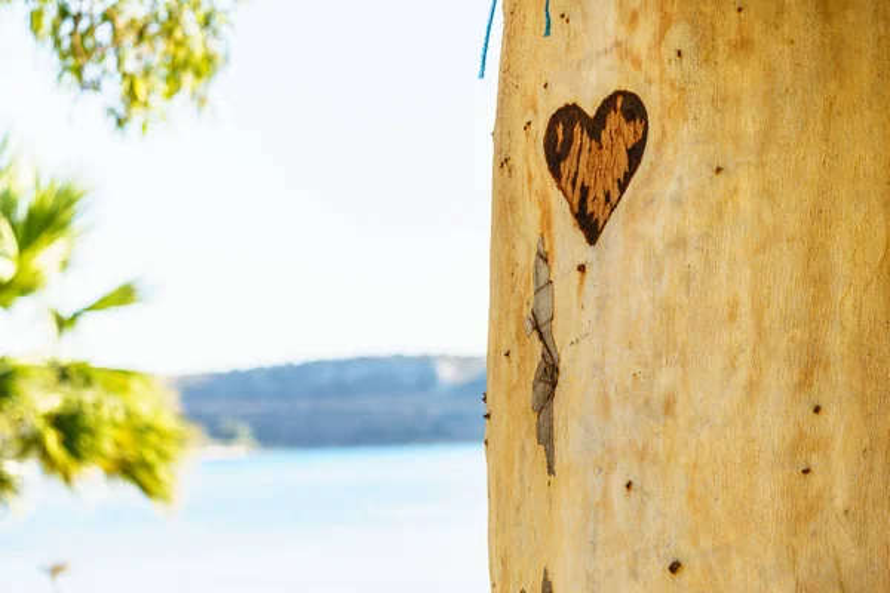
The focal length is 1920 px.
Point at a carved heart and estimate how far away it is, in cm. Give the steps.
Pixel: (597, 156)
Edges: (585, 237), (616, 91)
Size in the image = √((616 − 585)² + (237 − 91)²) = 149 px
Physical size ≈ 12.5 cm
Distance = focal length × physical size ÷ size in the image = 1920 × 12.5 ÷ 149 = 161.1 cm
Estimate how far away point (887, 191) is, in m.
1.550
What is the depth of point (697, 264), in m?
1.532
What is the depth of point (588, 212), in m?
1.592
